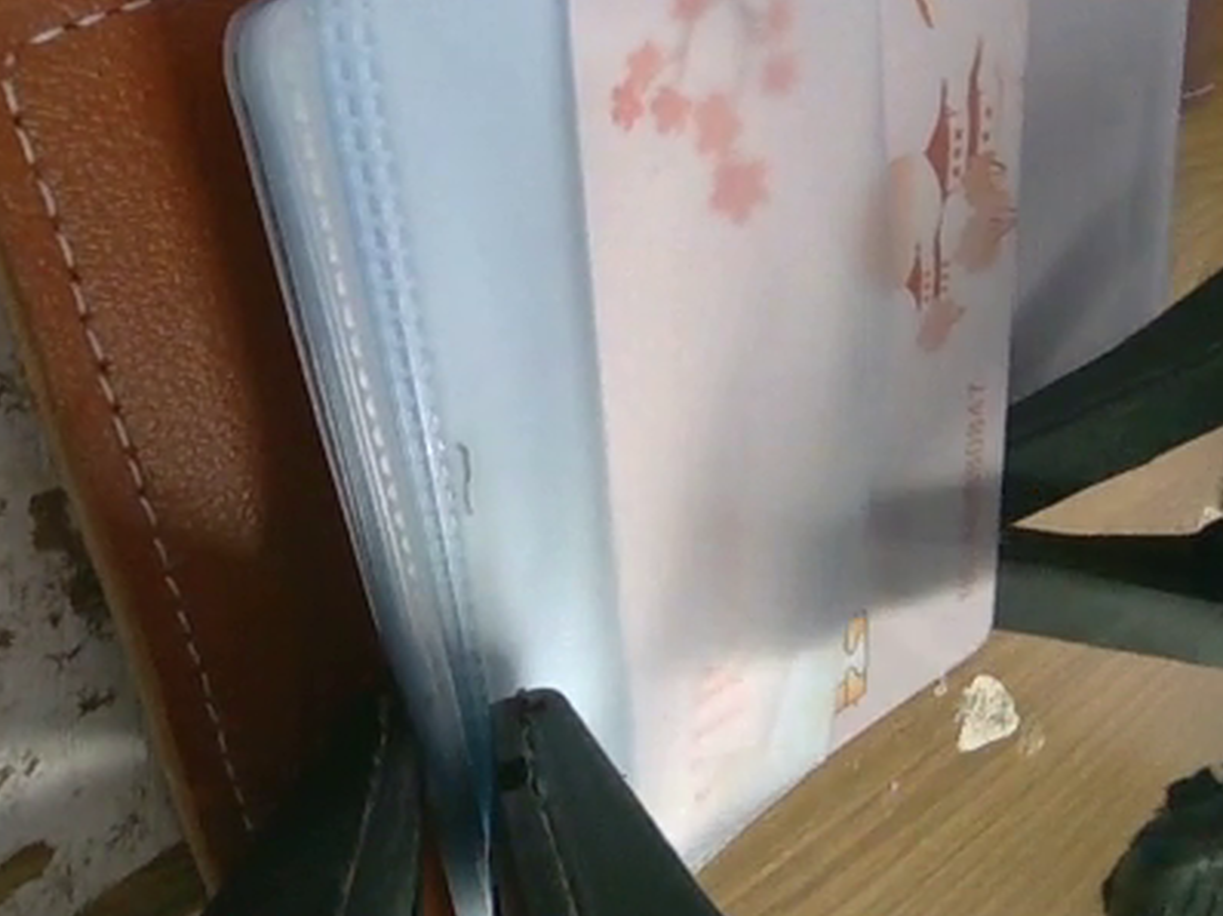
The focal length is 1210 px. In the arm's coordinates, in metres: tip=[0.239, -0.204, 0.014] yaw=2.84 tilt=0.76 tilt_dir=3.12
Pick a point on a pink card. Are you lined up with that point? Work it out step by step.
Pink card: at (803, 358)
Going straight down, the gripper lands at: (453, 768)
Offset right in the image ≈ 0.039 m
Offset up in the image ≈ 0.028 m
Image right, in the arm's axes = (cos(yaw), sin(yaw)) = (cos(2.84), sin(2.84)) = (-0.955, 0.297)
Image up, in the arm's axes = (-sin(yaw), cos(yaw)) = (-0.297, -0.955)
Move = offset right * image right + offset up * image up = 0.039 * (-0.955, 0.297) + 0.028 * (-0.297, -0.955) = (-0.046, -0.015) m
Goal = tip + move = (0.239, -0.204) + (-0.046, -0.015) = (0.193, -0.219) m
Length of the move = sqrt((-0.046)^2 + (-0.015)^2) = 0.048 m
Lined up (within 0.02 m)? 0.048 >= 0.02, so no
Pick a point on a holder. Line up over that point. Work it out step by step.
Holder: at (127, 358)
Going straight down, the gripper lands at: (453, 768)
Offset right in the image ≈ -0.025 m
Offset up in the image ≈ 0.038 m
Image right, in the arm's axes = (cos(yaw), sin(yaw)) = (cos(2.84), sin(2.84)) = (-0.955, 0.297)
Image up, in the arm's axes = (-sin(yaw), cos(yaw)) = (-0.297, -0.955)
Move = offset right * image right + offset up * image up = -0.025 * (-0.955, 0.297) + 0.038 * (-0.297, -0.955) = (0.013, -0.044) m
Goal = tip + move = (0.239, -0.204) + (0.013, -0.044) = (0.252, -0.248) m
Length of the move = sqrt(0.013^2 + (-0.044)^2) = 0.046 m
Lined up to begin with (within 0.02 m)? 0.046 >= 0.02, so no
